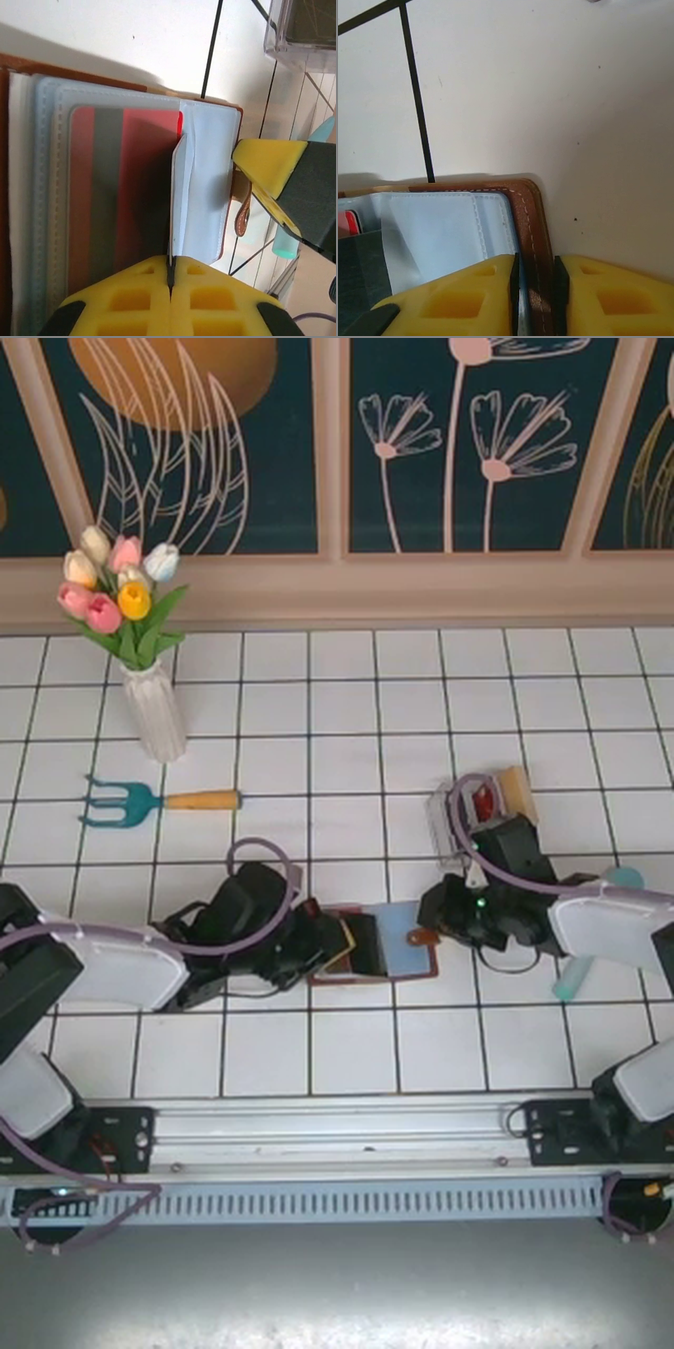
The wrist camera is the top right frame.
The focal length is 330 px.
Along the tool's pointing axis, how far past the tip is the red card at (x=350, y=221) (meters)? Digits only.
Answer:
0.039
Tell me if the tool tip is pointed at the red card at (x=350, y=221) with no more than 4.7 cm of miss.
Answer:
no
